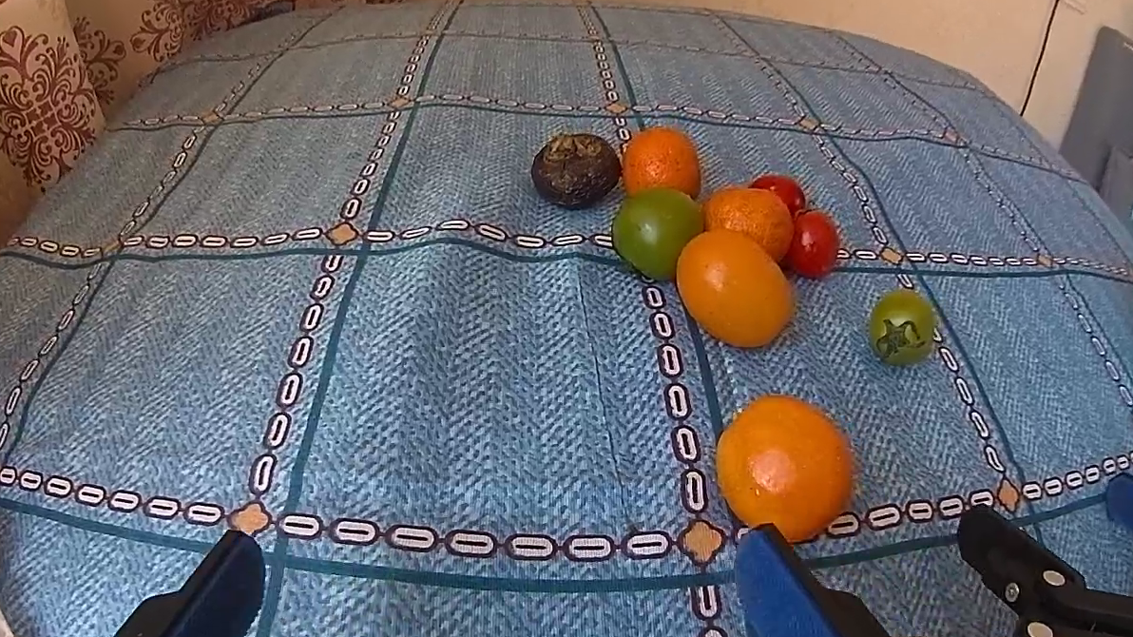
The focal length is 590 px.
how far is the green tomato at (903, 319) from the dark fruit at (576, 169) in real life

Roughly 146 mm in a straight line.

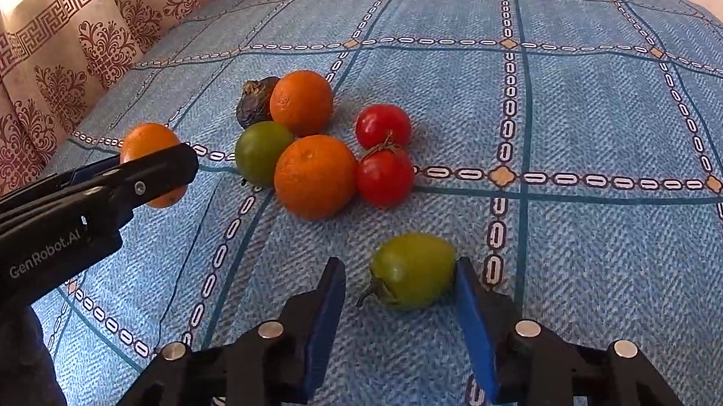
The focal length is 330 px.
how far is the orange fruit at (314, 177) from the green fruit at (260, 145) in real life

Roughly 41 mm in a straight line.

